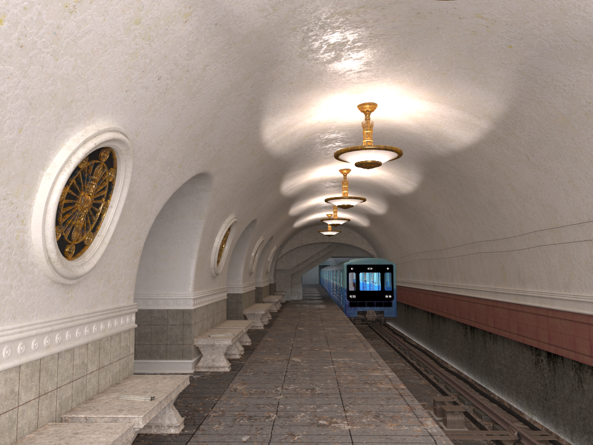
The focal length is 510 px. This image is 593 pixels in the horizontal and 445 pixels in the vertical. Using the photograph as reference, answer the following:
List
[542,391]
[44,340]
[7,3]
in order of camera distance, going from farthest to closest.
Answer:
[542,391], [44,340], [7,3]

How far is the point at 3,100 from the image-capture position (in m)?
2.64

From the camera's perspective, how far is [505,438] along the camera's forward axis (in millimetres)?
7645

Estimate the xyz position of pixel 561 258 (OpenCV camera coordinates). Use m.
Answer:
(3.87, 0.53, 7.50)

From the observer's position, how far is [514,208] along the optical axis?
8.45m

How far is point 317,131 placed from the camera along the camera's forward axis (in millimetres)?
8600

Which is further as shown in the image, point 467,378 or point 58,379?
point 467,378

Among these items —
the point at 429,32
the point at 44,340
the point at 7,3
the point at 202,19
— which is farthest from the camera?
the point at 429,32

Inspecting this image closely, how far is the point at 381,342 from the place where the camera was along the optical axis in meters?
19.7

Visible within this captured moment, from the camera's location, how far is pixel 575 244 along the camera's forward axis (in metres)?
7.03

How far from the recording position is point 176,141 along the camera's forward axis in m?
5.11

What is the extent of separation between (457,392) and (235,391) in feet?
20.1

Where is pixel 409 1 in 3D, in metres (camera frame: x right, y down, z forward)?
(1.04, -2.02, 4.71)

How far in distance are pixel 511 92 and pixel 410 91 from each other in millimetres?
1389

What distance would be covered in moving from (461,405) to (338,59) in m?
7.34

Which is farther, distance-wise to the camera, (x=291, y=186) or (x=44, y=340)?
(x=291, y=186)

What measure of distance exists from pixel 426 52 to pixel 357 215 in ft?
50.3

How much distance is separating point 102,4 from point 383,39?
3328 millimetres

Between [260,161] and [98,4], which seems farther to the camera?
[260,161]

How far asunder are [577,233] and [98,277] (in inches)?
237

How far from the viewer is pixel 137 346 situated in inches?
316

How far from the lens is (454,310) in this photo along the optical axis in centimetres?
1325

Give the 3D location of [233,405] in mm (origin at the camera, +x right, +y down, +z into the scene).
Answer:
(-739, 2135, 5983)
